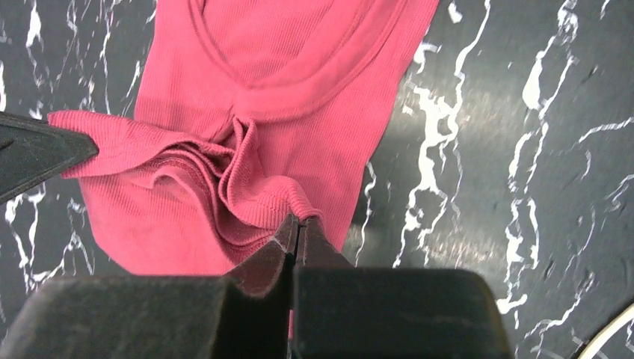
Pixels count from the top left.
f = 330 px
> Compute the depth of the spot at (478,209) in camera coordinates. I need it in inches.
8.2 inches
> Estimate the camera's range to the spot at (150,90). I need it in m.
0.228 meters
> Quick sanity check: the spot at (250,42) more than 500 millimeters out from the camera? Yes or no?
No
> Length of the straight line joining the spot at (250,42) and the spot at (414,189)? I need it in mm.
146 millimeters
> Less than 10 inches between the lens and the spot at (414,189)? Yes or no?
Yes
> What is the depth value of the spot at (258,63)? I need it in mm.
214 millimeters
